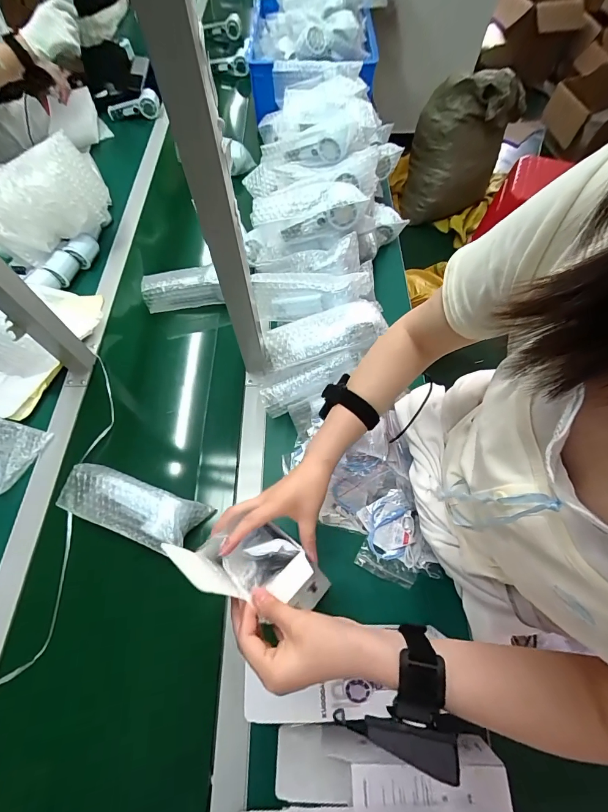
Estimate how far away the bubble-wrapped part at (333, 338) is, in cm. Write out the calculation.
Edge pixels: (266, 351), (384, 318)
Actual size ≈ 20.3 cm
Size in the image = sqrt((384 - 266)^2 + (351 - 318)^2) = 123 px
Focal length ≈ 350 px
Depth = focal length * actual size / size in the image = 350 * 20.3 / 123 = 57.8 cm
